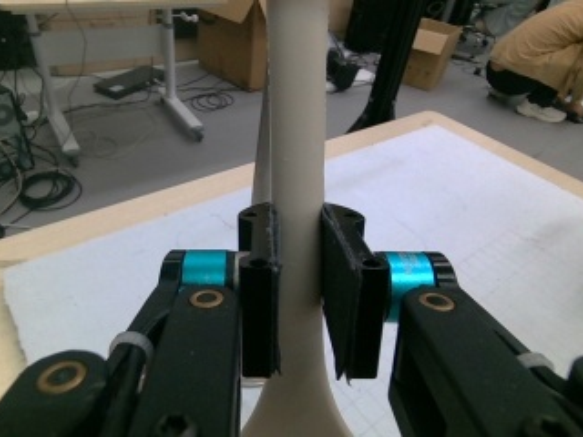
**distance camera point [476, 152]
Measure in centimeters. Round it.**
Maybe 76 cm.

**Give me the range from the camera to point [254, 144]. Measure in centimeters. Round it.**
195 cm.

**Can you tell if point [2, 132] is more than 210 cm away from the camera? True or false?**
False.

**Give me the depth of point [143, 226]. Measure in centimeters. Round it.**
About 48 cm.

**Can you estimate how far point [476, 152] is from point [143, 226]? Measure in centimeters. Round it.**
About 61 cm, straight-line.

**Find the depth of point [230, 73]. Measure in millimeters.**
The depth is 2455 mm.

